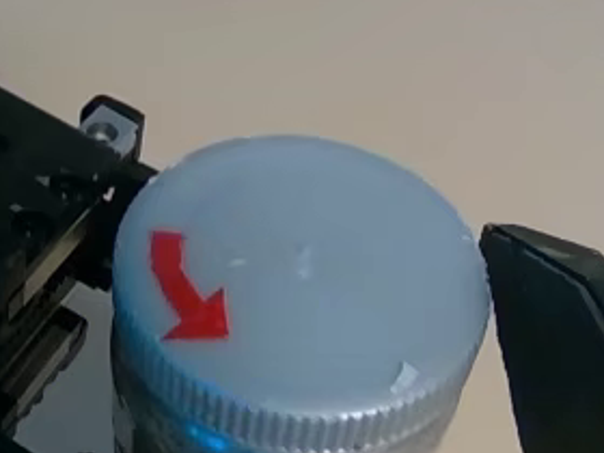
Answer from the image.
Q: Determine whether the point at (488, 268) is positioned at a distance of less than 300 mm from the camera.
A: yes
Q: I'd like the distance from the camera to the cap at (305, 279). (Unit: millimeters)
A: 114 mm
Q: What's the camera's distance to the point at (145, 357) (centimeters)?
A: 10.8 cm
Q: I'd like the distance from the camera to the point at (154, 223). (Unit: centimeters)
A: 11.7 cm
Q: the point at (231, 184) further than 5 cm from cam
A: yes
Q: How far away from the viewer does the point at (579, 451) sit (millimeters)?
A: 102 mm
